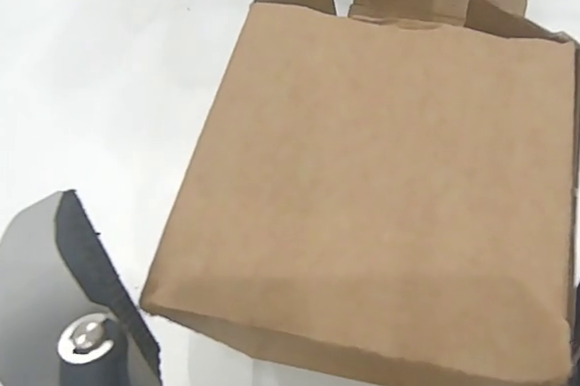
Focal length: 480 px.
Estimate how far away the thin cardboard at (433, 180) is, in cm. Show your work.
Physical span: about 7.9 cm
Edges: (202, 131), (574, 210)
Span in the image = sqrt((574 - 202)^2 + (210 - 131)^2) = 380 px
Depth = focal length * physical span / span in the image = 480 * 7.9 / 380 = 10.0 cm
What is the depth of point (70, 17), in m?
0.237
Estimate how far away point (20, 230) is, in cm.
8.7
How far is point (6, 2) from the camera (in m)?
0.245
